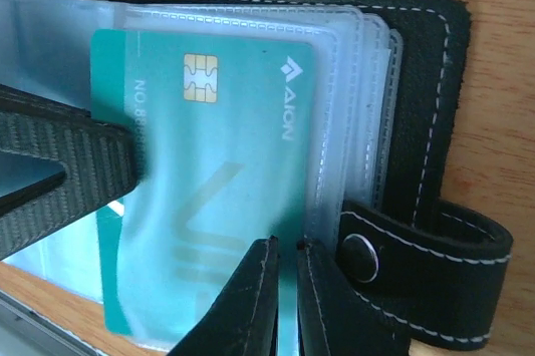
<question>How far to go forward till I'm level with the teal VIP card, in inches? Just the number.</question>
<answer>0.4</answer>
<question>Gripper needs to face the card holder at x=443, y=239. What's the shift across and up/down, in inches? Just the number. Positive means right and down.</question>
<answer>(1.1, -0.9)</answer>
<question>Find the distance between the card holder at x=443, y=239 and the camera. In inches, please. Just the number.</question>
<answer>2.7</answer>
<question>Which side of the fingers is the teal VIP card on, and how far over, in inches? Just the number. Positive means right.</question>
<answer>-0.7</answer>
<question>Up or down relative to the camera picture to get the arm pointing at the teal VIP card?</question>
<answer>up</answer>
